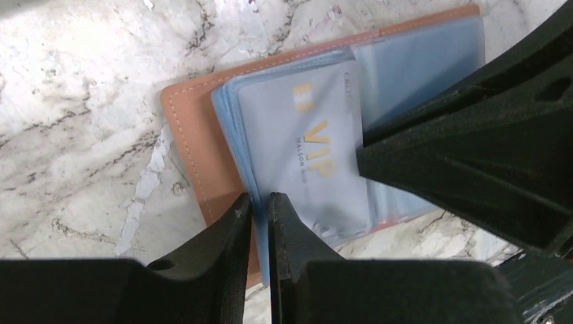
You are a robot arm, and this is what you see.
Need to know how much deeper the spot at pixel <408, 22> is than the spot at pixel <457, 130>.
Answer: 1.6 inches
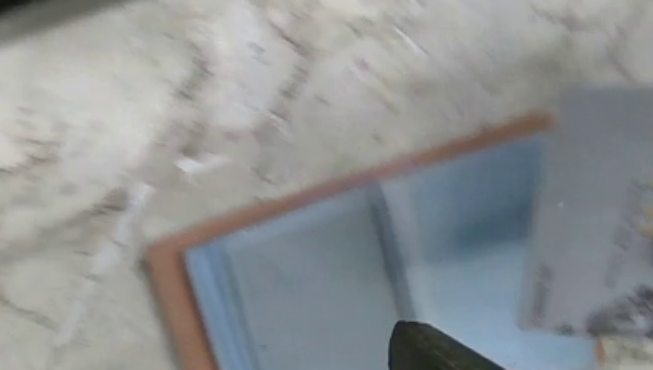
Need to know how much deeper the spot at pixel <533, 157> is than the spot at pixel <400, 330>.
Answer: 5.3 inches
